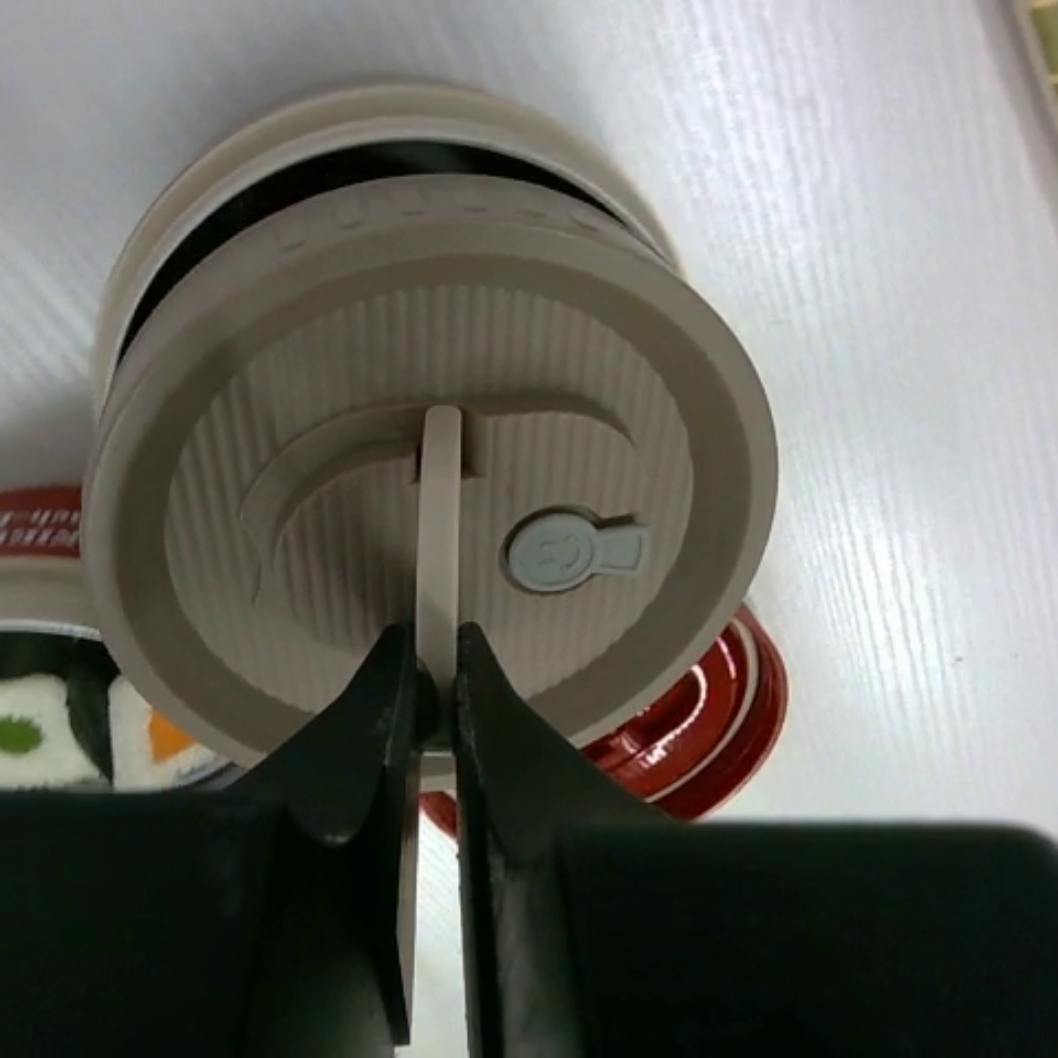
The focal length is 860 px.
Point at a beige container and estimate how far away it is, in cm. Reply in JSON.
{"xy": [389, 252], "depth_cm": 11.4}
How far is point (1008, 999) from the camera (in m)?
0.029
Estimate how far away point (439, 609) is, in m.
0.125
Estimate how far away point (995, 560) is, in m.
0.262
